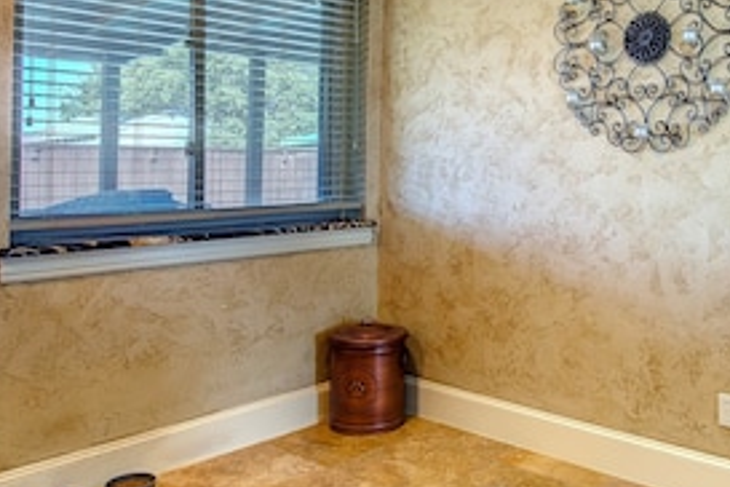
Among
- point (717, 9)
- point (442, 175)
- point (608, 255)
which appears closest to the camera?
point (717, 9)

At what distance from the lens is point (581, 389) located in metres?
3.17

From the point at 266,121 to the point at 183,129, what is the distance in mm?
382

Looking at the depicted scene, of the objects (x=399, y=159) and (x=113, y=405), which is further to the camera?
(x=399, y=159)

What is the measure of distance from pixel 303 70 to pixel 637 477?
2.28 m

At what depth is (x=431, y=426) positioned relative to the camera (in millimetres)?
3720

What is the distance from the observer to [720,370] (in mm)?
2684

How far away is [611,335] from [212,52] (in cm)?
201

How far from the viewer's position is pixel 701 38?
2.58 metres

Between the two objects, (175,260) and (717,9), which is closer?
(717,9)

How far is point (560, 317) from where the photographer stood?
3211 millimetres

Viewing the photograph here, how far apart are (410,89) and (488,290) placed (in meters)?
1.05

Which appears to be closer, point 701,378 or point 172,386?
point 701,378

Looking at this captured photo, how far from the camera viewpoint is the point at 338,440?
3638 millimetres

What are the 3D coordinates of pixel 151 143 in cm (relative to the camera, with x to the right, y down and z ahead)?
(-80, -41, 326)

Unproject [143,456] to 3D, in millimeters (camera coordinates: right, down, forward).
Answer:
(-794, 786, 3329)

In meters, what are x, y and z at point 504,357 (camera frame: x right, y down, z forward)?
(0.63, 0.50, 3.46)

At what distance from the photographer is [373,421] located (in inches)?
145

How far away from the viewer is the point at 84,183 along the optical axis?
3146 mm

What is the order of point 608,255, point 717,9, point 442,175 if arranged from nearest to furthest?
point 717,9 < point 608,255 < point 442,175

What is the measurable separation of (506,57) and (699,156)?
1.01 meters

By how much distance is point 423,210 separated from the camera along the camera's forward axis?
12.3 ft

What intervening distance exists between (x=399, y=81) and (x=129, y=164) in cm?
129
